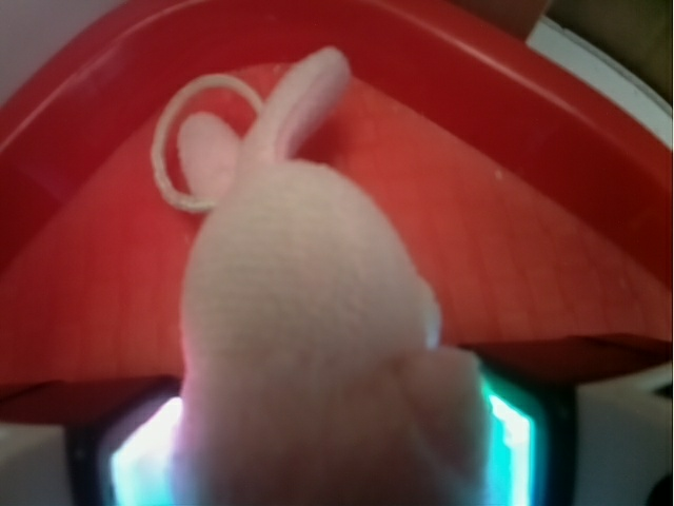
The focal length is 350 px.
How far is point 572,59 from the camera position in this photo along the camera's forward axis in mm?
89

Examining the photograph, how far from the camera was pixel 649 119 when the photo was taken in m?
0.09

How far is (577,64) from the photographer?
89 millimetres
